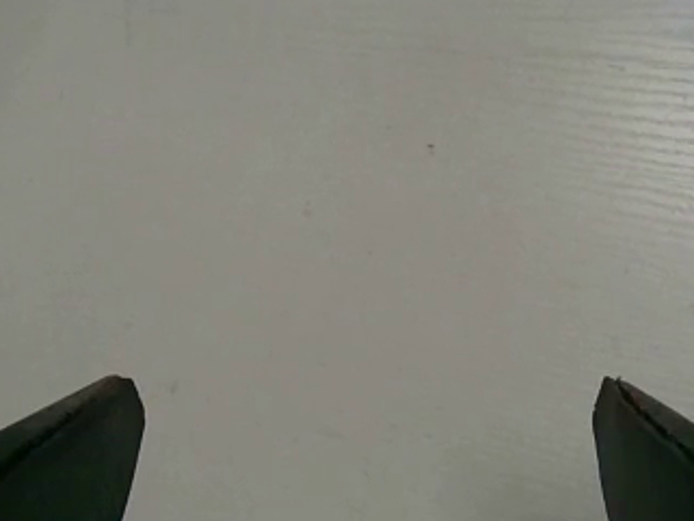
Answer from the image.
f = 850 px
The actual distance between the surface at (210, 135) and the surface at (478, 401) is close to 0.197m.
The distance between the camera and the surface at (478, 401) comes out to 0.339m.
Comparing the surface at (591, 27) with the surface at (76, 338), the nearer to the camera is the surface at (591, 27).
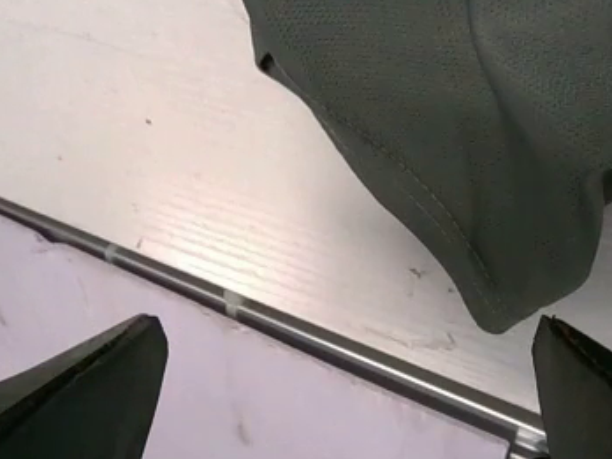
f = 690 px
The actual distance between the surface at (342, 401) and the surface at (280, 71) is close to 0.138m.
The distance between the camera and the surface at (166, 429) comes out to 0.374m.
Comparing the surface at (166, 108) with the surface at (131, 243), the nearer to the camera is the surface at (166, 108).
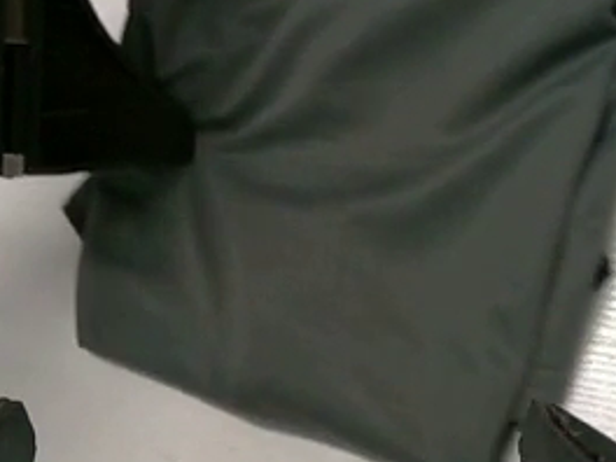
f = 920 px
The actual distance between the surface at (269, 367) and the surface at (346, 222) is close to 0.066m.
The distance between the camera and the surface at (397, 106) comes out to 0.377m.
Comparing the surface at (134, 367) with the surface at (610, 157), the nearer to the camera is the surface at (610, 157).
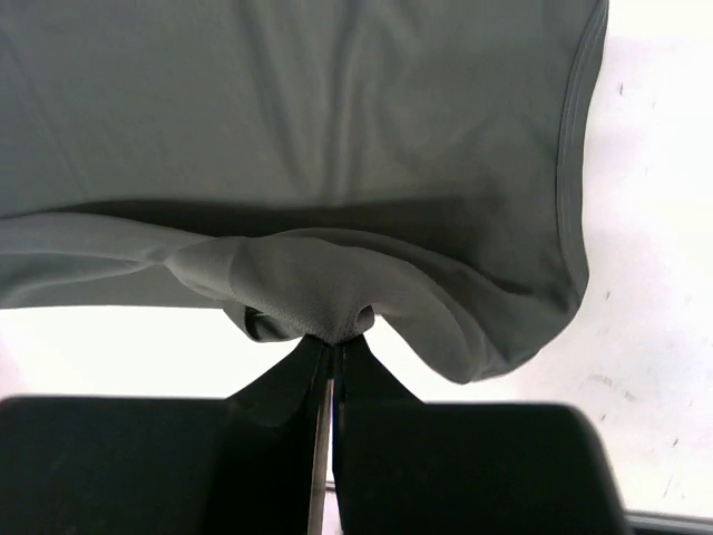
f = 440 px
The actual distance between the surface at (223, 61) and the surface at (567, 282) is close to 0.228m.
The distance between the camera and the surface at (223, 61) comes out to 0.233m.
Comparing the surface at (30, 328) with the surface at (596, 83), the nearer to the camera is the surface at (596, 83).
